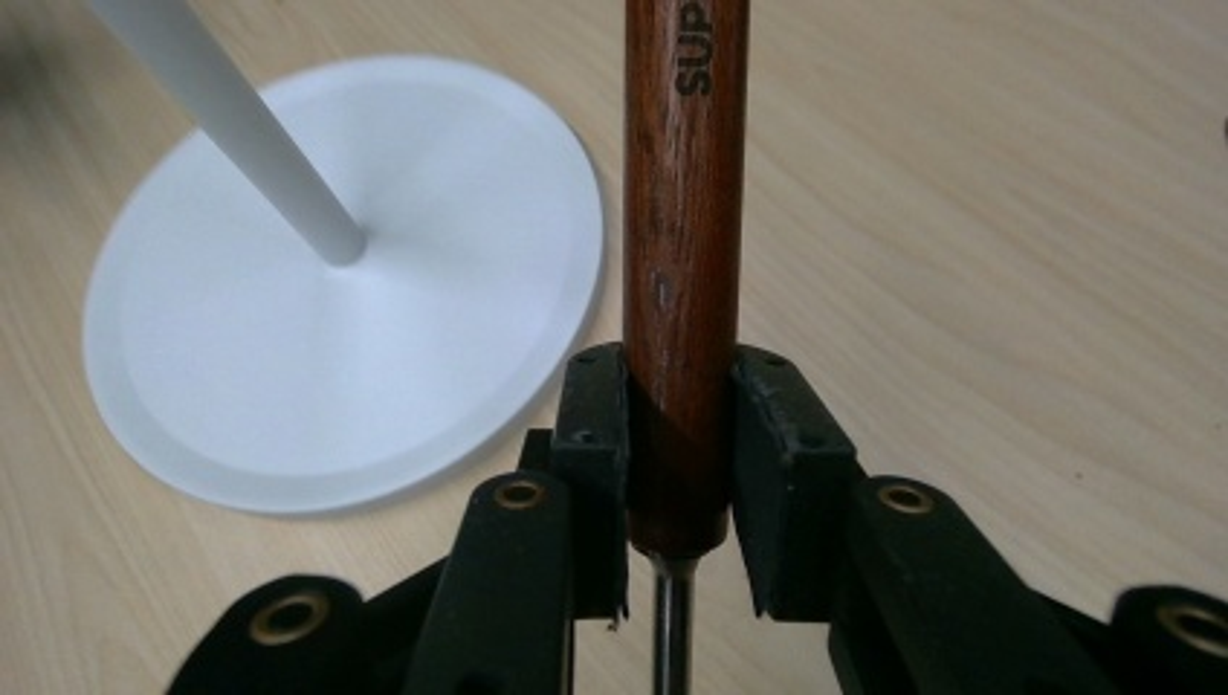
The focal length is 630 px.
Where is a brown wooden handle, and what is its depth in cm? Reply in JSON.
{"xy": [684, 36], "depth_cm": 7.4}
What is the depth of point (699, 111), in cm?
7.3
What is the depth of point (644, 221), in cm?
7.6
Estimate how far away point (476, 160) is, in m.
0.27
